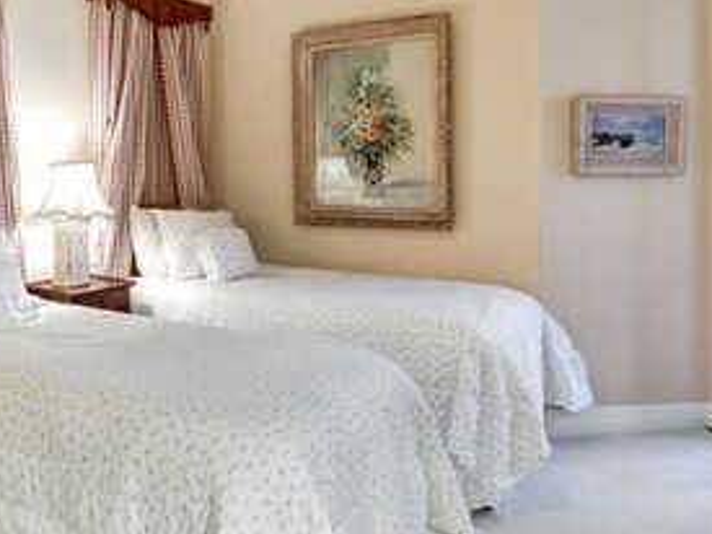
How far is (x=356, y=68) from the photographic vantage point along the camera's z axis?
4.63 m

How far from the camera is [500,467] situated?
3398 millimetres

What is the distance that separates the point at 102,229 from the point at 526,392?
2.33 m

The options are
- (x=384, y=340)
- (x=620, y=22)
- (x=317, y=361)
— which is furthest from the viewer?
(x=620, y=22)

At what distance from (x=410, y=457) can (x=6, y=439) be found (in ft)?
3.90

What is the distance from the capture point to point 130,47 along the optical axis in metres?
4.17

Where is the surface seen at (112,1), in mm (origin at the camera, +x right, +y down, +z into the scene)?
(-1376, -1508, 3998)

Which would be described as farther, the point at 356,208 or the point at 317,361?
the point at 356,208

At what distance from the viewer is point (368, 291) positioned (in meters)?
3.86

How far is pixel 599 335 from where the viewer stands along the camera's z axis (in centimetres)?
448

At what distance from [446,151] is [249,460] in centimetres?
293

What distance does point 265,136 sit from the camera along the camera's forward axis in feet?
16.3

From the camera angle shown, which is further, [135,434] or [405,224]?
[405,224]

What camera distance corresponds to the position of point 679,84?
14.6 feet

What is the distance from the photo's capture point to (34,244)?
12.1ft

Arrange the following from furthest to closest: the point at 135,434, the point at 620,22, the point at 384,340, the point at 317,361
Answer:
the point at 620,22 > the point at 384,340 > the point at 317,361 > the point at 135,434

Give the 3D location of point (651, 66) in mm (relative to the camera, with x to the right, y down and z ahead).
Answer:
(1556, -1110, 4392)

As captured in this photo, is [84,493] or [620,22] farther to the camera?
[620,22]

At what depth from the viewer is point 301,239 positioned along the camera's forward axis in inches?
194

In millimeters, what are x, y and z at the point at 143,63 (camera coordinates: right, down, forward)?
(-1284, -1231, 4339)

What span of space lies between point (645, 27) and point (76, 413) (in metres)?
3.69

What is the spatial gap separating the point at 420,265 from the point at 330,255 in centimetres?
59

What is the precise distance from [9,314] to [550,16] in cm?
314
